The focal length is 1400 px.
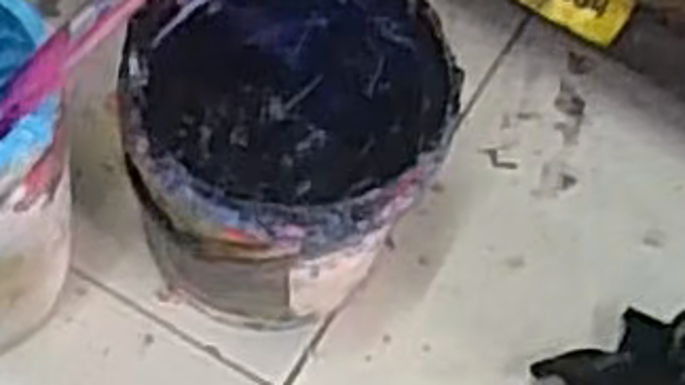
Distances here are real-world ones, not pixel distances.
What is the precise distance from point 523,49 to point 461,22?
0.034 meters

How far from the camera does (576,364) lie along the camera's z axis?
2.020 ft

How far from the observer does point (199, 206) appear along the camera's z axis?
0.506 m

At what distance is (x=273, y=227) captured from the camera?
1.654 feet

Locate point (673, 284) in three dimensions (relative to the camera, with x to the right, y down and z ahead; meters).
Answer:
(0.150, 0.042, 0.649)

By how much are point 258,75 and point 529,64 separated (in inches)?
6.00

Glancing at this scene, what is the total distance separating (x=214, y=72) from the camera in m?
0.621

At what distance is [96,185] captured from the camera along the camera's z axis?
62.5cm

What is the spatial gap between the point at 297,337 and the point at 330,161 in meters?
0.082

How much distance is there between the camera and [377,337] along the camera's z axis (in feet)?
2.020

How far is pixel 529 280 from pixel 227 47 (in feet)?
0.564

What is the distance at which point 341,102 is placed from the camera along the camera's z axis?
621mm

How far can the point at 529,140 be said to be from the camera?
2.229 feet

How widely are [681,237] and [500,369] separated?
11.5 centimetres

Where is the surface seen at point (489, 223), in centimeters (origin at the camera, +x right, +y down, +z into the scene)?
(6.7, 1.4, 65.2)

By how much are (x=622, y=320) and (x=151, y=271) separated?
0.685 ft

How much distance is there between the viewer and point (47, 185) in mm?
515

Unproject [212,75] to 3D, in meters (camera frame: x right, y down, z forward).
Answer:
(-0.058, -0.052, 0.621)
